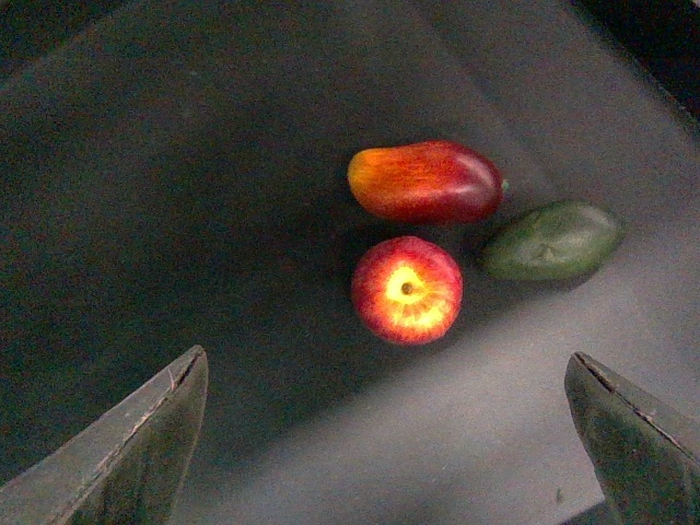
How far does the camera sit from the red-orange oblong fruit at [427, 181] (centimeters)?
33.2 cm
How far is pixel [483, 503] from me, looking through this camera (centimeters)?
30.5 cm
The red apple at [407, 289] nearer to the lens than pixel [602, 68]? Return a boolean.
true
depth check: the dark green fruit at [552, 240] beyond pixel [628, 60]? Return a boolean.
false
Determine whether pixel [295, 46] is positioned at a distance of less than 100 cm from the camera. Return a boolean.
true
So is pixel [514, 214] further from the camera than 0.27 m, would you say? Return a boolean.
true
